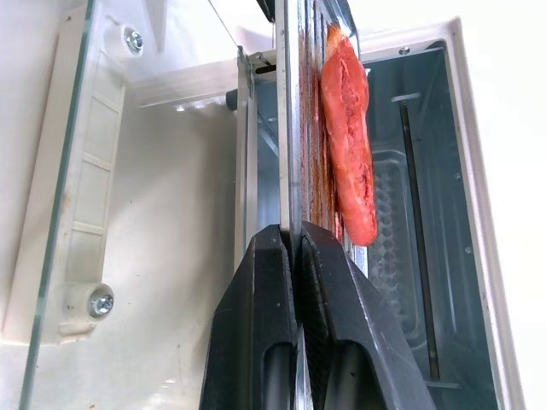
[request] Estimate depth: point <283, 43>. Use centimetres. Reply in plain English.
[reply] Somewhere near 9.7 centimetres.
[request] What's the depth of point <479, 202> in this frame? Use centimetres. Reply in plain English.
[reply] Around 21.5 centimetres.
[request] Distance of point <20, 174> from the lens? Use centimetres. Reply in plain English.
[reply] Maybe 15.7 centimetres.
